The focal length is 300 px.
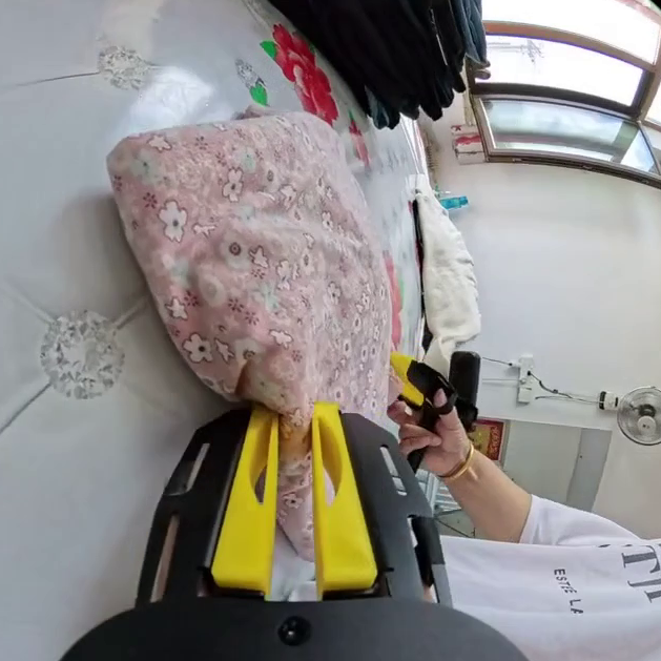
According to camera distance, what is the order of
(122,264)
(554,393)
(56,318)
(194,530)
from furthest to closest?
(554,393) → (122,264) → (56,318) → (194,530)

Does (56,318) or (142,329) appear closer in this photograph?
(56,318)

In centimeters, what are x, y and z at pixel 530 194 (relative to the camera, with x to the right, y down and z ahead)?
(150.3, -110.1, 189.8)

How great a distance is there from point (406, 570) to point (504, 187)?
8.691 feet

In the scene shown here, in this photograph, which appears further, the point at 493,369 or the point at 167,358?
the point at 493,369

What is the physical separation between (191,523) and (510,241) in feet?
8.176

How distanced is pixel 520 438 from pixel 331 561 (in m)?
2.496

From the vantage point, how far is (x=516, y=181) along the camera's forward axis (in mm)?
1946

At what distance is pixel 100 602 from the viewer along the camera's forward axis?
0.062m

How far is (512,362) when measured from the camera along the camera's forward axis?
1973 millimetres

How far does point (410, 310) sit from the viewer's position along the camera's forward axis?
76.5 cm

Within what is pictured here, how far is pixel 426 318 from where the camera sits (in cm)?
101.4

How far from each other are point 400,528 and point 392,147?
87.2cm

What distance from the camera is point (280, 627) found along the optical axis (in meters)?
0.035

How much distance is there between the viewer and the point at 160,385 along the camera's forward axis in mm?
120

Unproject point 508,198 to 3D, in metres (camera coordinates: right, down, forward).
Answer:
(1.351, -1.072, 1.990)

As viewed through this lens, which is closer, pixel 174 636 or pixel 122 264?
pixel 174 636

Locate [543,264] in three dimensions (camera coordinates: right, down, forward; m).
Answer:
(1.542, -0.558, 1.865)

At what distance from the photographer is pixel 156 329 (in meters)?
0.121

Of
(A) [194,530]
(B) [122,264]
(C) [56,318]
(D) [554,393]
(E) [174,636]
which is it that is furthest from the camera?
(D) [554,393]

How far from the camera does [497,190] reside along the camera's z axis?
2028 mm

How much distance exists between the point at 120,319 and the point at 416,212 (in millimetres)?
1096

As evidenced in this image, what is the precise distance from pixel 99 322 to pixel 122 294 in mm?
16
